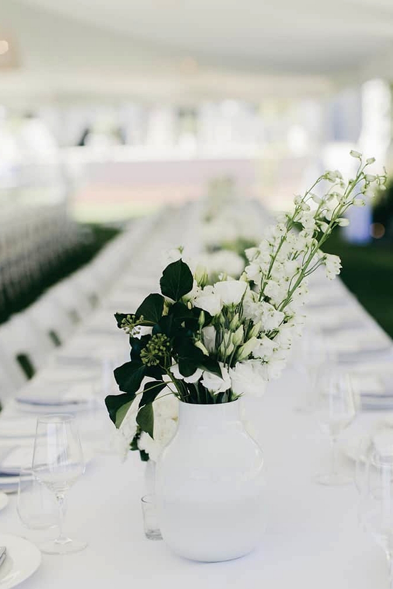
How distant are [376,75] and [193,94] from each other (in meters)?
4.22

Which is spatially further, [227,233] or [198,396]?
[227,233]

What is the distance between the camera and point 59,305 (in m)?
4.00

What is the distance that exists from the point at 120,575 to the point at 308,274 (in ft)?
1.81

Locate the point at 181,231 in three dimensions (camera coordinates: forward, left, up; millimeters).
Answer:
(7547, 125, 542)

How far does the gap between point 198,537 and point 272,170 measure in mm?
18011

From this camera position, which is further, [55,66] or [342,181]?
[55,66]

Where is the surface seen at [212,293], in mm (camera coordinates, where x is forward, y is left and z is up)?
(1351, -24, 1)

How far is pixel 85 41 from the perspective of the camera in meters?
10.7

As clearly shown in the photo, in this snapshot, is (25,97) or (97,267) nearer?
(97,267)

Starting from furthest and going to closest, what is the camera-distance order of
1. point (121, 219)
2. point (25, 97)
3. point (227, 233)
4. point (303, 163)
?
point (303, 163) → point (121, 219) → point (25, 97) → point (227, 233)

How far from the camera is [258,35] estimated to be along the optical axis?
10242 mm

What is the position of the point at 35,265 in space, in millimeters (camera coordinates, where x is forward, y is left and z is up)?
(9984, 1826, 332)

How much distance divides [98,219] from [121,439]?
1517 centimetres

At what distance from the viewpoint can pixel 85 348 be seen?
3.20m

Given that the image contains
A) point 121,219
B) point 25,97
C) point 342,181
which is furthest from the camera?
point 121,219

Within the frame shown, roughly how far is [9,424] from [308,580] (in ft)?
3.41

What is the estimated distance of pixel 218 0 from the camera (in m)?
8.62

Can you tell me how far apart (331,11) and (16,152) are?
33.4ft

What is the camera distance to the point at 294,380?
8.80ft

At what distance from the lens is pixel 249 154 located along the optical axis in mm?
19625

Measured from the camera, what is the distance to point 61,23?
10.2m

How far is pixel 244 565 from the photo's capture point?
1.38 metres
